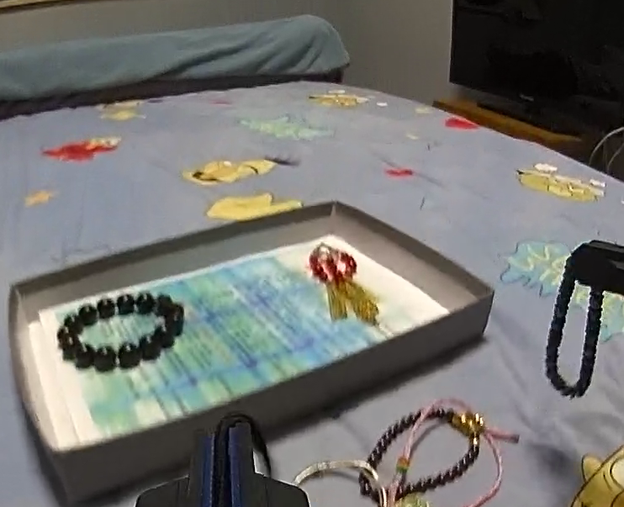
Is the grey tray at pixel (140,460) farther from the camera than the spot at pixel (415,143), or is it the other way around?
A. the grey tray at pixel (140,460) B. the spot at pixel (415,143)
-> B
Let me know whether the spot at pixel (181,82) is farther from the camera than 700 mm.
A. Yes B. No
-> A
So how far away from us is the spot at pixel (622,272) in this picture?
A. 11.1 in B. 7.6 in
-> B
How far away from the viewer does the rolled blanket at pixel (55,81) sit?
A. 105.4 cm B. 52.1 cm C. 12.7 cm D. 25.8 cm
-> A
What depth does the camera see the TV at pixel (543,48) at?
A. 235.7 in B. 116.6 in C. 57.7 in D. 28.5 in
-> C
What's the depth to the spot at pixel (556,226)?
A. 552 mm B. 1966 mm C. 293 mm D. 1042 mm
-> A
